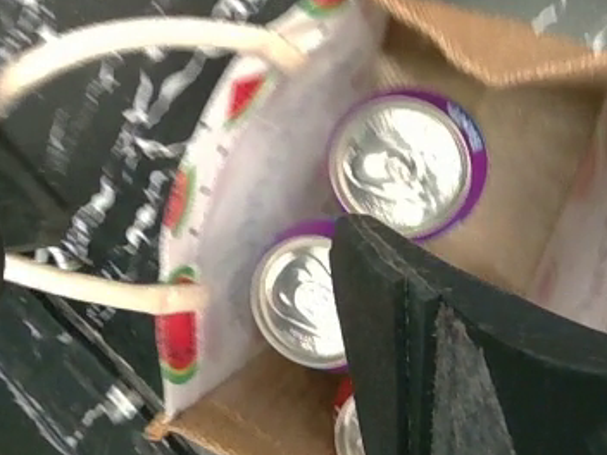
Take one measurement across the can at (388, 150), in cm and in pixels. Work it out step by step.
Actual size ≈ 6.2 cm
Edges: (335, 129), (482, 189)
Size in the image = √((482 - 335)² + (189 - 129)²) = 159 px
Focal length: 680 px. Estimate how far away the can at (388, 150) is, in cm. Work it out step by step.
Distance = focal length · actual size / size in the image = 680 · 6.2 / 159 = 26.5 cm
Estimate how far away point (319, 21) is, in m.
0.26
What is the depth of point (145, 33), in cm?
22.6
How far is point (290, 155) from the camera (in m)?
0.31
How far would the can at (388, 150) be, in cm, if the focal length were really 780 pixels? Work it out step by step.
Distance = focal length · actual size / size in the image = 780 · 6.2 / 159 = 30.4 cm
